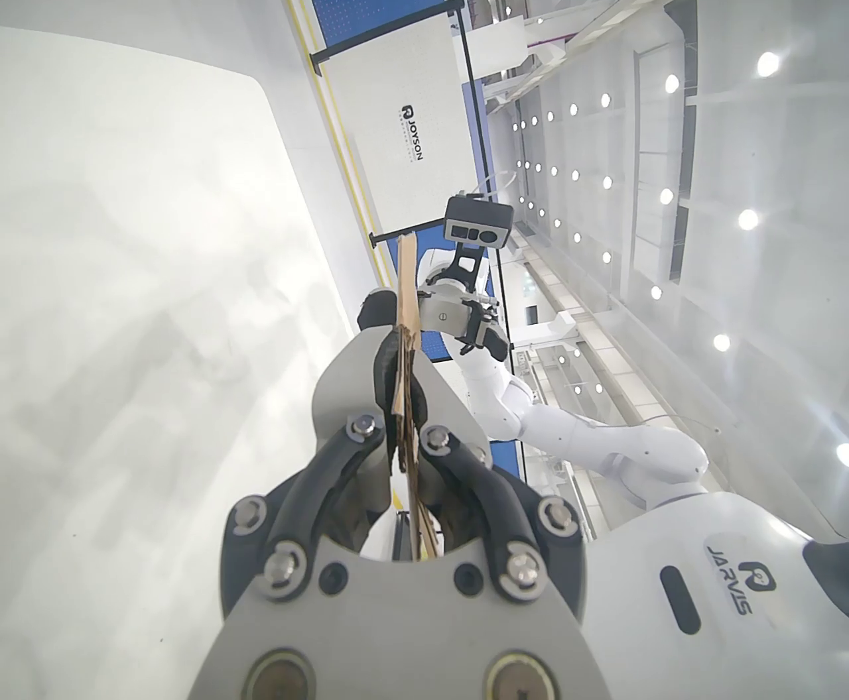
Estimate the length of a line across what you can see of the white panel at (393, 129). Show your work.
Real size ~ 95.5 cm
Opposite edges: (353, 143), (464, 107)
Size in the image = sqrt((464 - 353)**2 + (143 - 107)**2) = 117 px
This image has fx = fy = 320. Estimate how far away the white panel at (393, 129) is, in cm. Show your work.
Depth = focal length * real size / size in the image = 320 * 95.5 / 117 = 261.2 cm
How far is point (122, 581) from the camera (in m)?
0.206
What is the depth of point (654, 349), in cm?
482.6
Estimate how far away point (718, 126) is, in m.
3.138
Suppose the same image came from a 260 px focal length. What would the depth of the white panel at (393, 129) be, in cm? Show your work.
Depth = focal length * real size / size in the image = 260 * 95.5 / 117 = 212.2 cm
